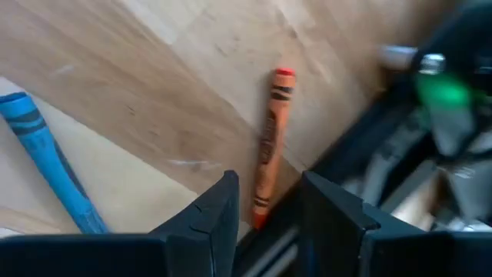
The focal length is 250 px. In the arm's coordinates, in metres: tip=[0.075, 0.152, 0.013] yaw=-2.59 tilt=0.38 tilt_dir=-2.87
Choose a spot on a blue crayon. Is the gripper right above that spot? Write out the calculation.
Blue crayon: pixel (47, 163)
Going straight down, the gripper lands at: (251, 151)
Gap right in the picture ≈ -0.085 m
Gap up in the picture ≈ 0.016 m (measured parallel to the ground, though from here the point appears below the landing spot)
Picture right, in the arm's axes = (cos(yaw), sin(yaw)) = (cos(-2.59), sin(-2.59)) = (-0.852, -0.524)
Picture up, in the arm's axes = (-sin(yaw), cos(yaw)) = (0.524, -0.852)
Move = gap right · picture right + gap up · picture up = -0.085 · (-0.852, -0.524) + 0.016 · (0.524, -0.852) = (0.081, 0.031) m
Target = tip + move = (0.075, 0.152) + (0.081, 0.031) = (0.156, 0.183) m
Distance to move = √(0.081² + 0.031²) = 0.087 m
Lined up (within 0.02 m)? 0.087 ≥ 0.02, so no
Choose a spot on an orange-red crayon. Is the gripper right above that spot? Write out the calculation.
Orange-red crayon: pixel (270, 146)
Going straight down, the gripper lands at: (251, 151)
Gap right in the picture ≈ 0.009 m
Gap up in the picture ≈ 0.003 m
Picture right, in the arm's axes = (cos(yaw), sin(yaw)) = (cos(-2.59), sin(-2.59)) = (-0.852, -0.524)
Picture up, in the arm's axes = (-sin(yaw), cos(yaw)) = (0.524, -0.852)
Move = gap right · picture right + gap up · picture up = 0.009 · (-0.852, -0.524) + 0.003 · (0.524, -0.852) = (-0.006, -0.007) m
Target = tip + move = (0.075, 0.152) + (-0.006, -0.007) = (0.069, 0.145) m
Distance to move = √((-0.006)² + (-0.007)²) = 0.009 m
Lined up (within 0.02 m)? 0.009 < 0.02, so yes
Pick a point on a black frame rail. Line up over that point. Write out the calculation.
Black frame rail: pixel (347, 166)
Going straight down, the gripper lands at: (251, 151)
Gap right in the picture ≈ 0.052 m
Gap up in the picture ≈ -0.012 m
Picture right, in the arm's axes = (cos(yaw), sin(yaw)) = (cos(-2.59), sin(-2.59)) = (-0.852, -0.524)
Picture up, in the arm's axes = (-sin(yaw), cos(yaw)) = (0.524, -0.852)
Move = gap right · picture right + gap up · picture up = 0.052 · (-0.852, -0.524) + (-0.012) · (0.524, -0.852) = (-0.051, -0.017) m
Target = tip + move = (0.075, 0.152) + (-0.051, -0.017) = (0.024, 0.135) m
Distance to move = √((-0.051)² + (-0.017)²) = 0.054 m
Lined up to begin with (within 0.02 m)? 0.054 ≥ 0.02, so no
